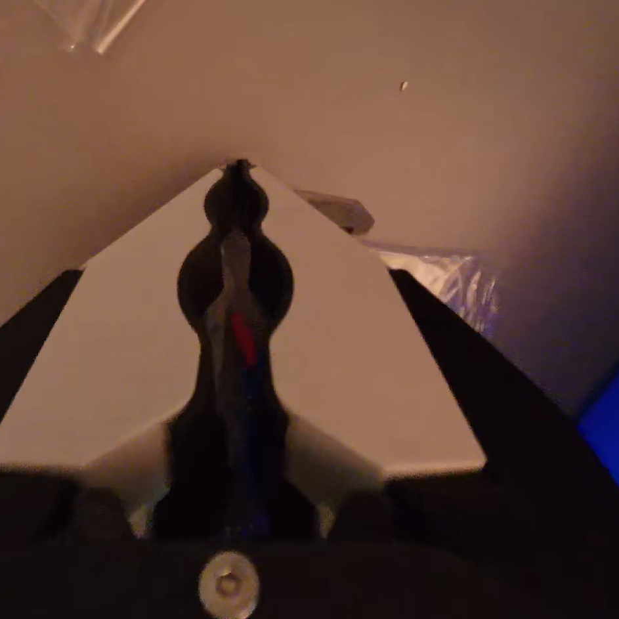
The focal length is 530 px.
What's the 3D distance the point at 420,218 to the point at 470,581? -> Roughly 11.5 cm.
What's the 3D distance the point at 413,491 to the point at 553,461? -> Roughly 1.8 cm.
What's the 3D distance the point at 159,451 to the point at 611,432? -> Roughly 14.0 cm.
